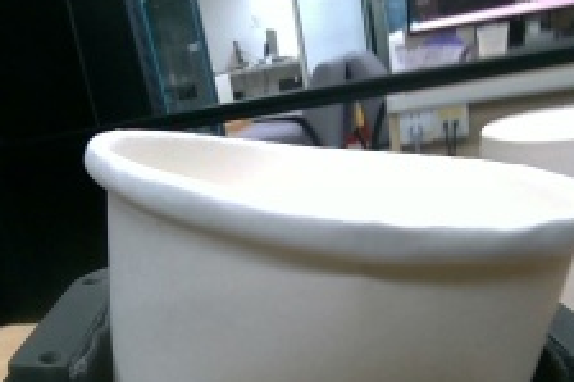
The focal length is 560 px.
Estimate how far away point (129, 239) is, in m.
0.06
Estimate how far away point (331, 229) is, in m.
0.05
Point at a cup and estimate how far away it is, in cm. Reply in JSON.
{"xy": [336, 278], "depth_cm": 5.1}
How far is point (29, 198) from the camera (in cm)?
143.2
